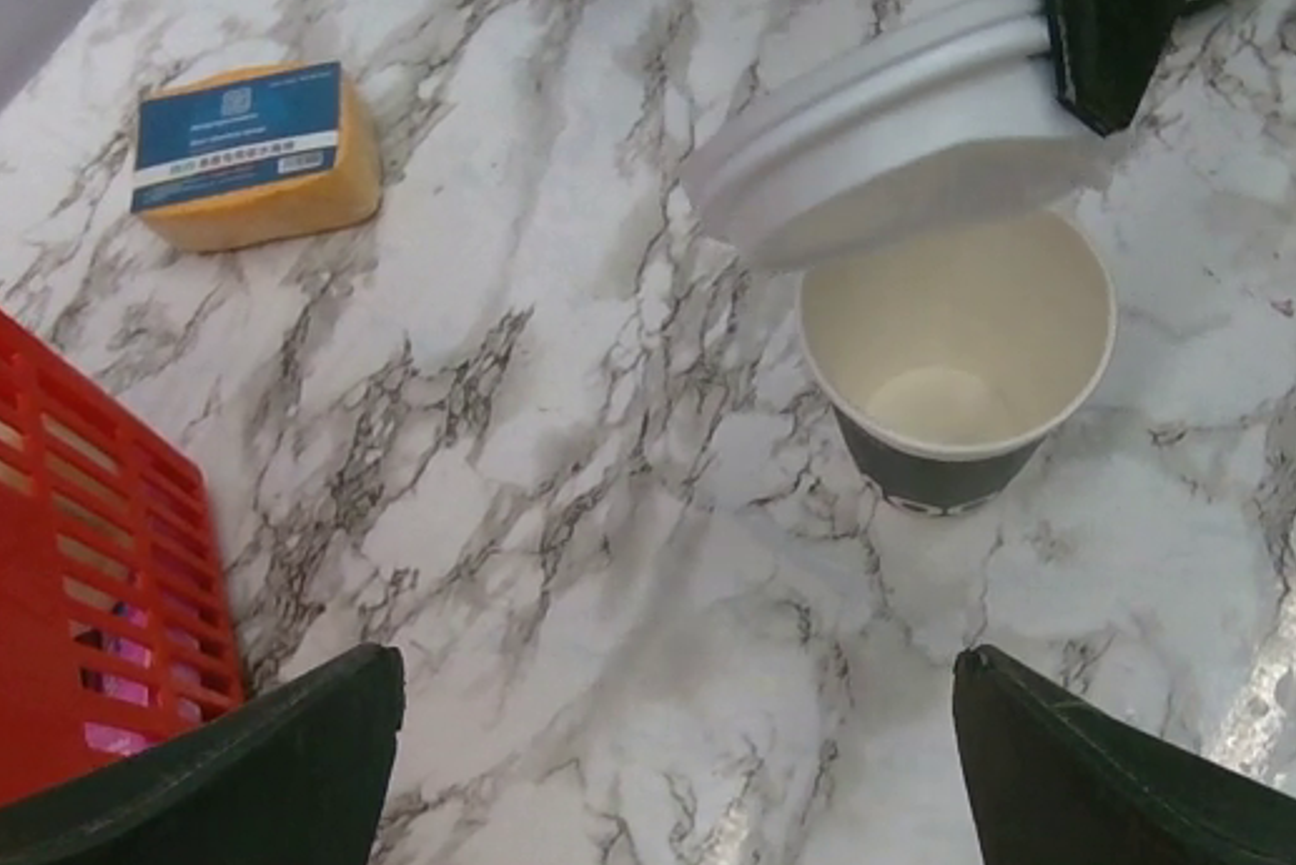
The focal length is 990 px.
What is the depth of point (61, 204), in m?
0.486
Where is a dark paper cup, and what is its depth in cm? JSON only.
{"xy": [956, 342], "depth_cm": 37.4}
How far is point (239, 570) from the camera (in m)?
0.414
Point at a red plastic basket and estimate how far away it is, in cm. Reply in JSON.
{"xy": [71, 643], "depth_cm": 28.9}
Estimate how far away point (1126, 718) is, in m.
0.342
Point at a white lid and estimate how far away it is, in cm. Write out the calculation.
Position in the image: (936, 124)
Endpoints: (706, 225), (1054, 83)
Span in pixels = √((1054 − 706)² + (225 − 83)²) = 376 px
True span ≈ 6.4 cm
Distance = focal length × true span / span in pixels = 990 × 6.4 / 376 = 16.9 cm
